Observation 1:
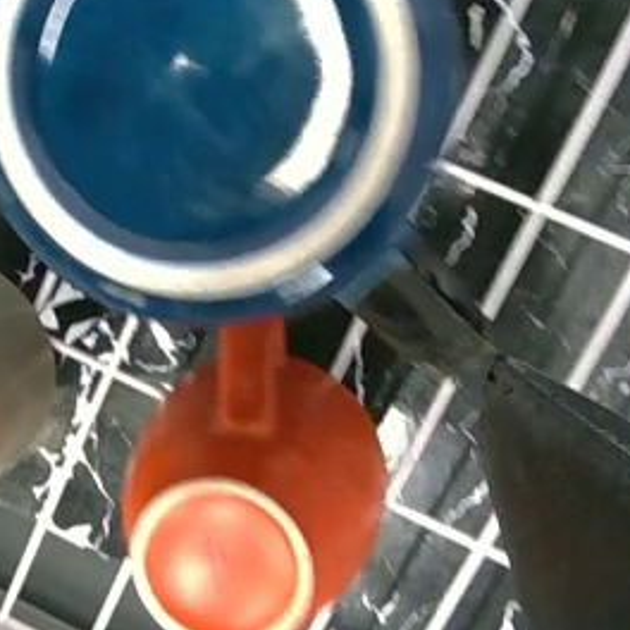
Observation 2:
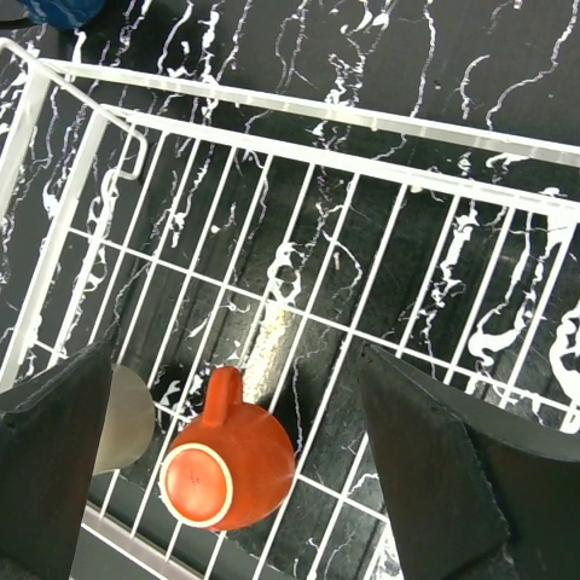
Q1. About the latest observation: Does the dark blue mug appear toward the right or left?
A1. Left

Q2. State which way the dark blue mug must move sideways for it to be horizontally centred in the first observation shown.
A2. Right

